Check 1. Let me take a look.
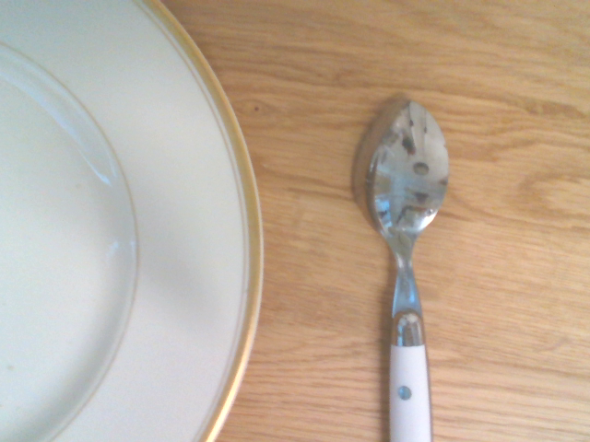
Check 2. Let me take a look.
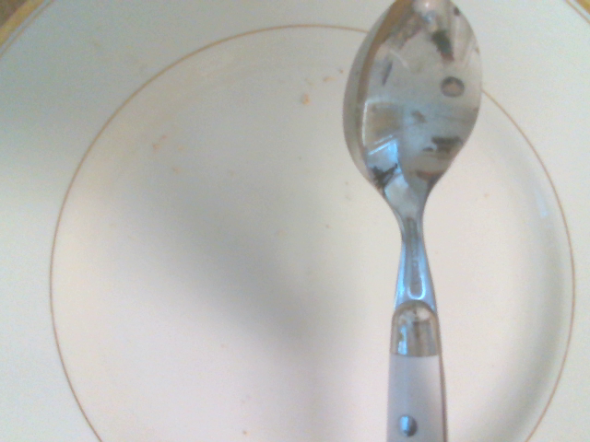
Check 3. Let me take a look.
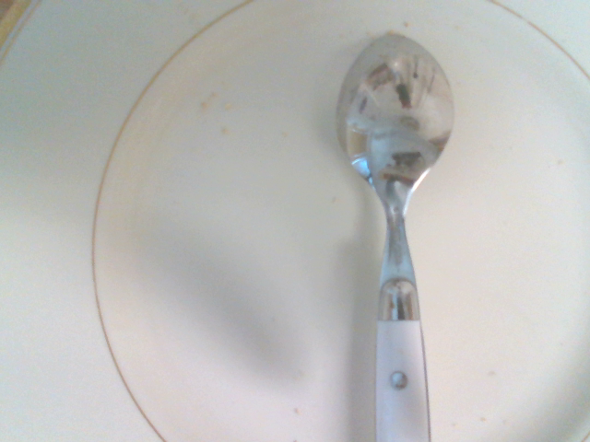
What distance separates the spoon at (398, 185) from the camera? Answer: 16.7 cm.
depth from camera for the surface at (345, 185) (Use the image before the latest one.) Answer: 19.1 cm.
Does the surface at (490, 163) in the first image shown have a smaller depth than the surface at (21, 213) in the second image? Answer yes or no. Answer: No.
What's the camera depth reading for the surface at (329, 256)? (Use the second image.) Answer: 18.9 cm.
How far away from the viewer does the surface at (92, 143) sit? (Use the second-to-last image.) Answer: 18.7 cm.
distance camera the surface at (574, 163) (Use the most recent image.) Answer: 17.8 cm.
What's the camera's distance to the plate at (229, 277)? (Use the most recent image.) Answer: 17.5 cm.
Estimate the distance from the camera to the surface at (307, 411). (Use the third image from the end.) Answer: 21.2 cm.
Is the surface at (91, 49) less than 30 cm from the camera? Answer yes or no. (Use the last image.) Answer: Yes.
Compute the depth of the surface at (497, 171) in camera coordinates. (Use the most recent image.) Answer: 17.7 cm.
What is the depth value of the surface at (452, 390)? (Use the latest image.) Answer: 17.5 cm.
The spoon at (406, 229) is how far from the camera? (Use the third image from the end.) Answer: 20.2 cm.
